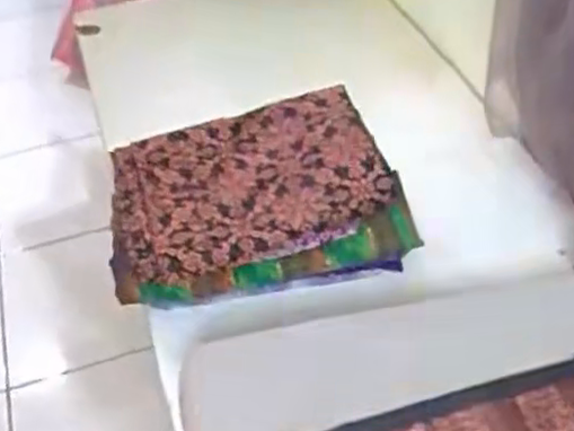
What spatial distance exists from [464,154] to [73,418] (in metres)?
1.332

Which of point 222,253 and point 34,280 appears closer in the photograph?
point 222,253

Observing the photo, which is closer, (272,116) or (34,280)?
(272,116)

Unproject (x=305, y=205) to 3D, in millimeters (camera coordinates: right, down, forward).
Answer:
(17, -9, 687)

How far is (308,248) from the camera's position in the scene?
733mm

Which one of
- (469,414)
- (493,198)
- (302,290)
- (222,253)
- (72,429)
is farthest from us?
(72,429)

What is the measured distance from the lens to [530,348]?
708 mm

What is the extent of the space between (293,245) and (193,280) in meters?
0.102

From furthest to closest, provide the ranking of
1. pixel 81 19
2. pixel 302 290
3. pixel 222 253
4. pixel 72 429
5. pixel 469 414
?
pixel 72 429 → pixel 81 19 → pixel 302 290 → pixel 222 253 → pixel 469 414

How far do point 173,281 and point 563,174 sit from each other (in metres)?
0.506

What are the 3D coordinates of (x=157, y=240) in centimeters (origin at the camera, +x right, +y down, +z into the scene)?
(-12.1, 2.4, 69.1)

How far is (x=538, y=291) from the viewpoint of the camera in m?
0.683

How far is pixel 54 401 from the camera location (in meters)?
1.912

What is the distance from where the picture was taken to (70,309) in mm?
1917

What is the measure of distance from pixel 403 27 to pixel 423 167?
0.976ft

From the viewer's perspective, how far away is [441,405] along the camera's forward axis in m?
0.535

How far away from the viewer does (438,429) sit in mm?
515

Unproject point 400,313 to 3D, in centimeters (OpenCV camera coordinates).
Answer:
(12.1, 10.4, 77.9)

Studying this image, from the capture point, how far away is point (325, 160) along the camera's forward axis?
0.721 m

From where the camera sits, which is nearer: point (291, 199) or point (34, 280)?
point (291, 199)

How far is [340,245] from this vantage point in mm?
735

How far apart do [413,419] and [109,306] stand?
58.08 inches

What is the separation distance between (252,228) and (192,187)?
0.076m
